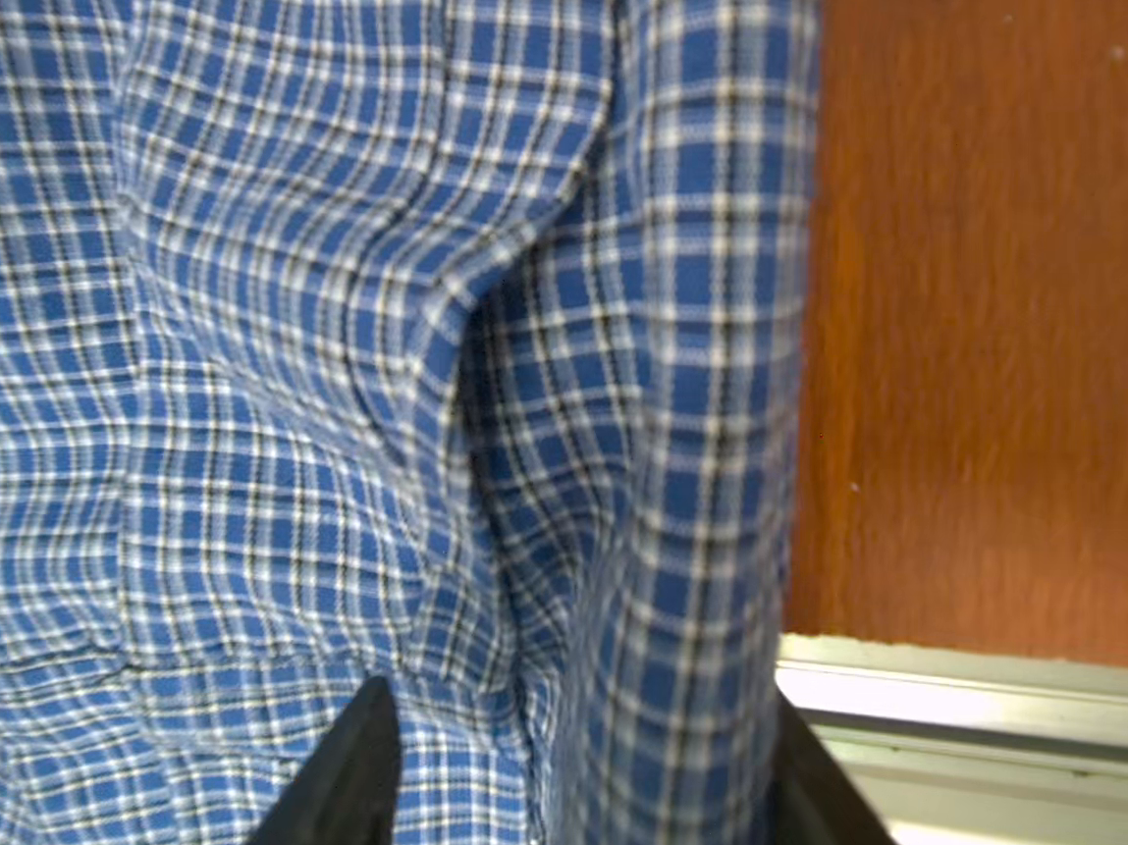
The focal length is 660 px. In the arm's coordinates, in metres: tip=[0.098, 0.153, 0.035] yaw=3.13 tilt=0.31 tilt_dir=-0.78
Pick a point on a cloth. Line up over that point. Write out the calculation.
Cloth: pixel (241, 118)
Spot straight below the gripper: (570, 714)
Gap right in the picture ≈ -0.052 m
Gap up in the picture ≈ 0.077 m
Picture right, in the arm's axes = (cos(yaw), sin(yaw)) = (cos(3.13), sin(3.13)) = (-1.000, 0.012)
Picture up, in the arm's axes = (-sin(yaw), cos(yaw)) = (-0.012, -1.000)
Move = gap right · picture right + gap up · picture up = -0.052 · (-1.000, 0.012) + 0.077 · (-0.012, -1.000) = (0.051, -0.078) m
New position = tip + move = (0.098, 0.153) + (0.051, -0.078) = (0.149, 0.075) m
Length of the move = √(0.051² + (-0.078)²) = 0.093 m
Lined up before moving (within 0.02 m)? 0.093 ≥ 0.02, so no
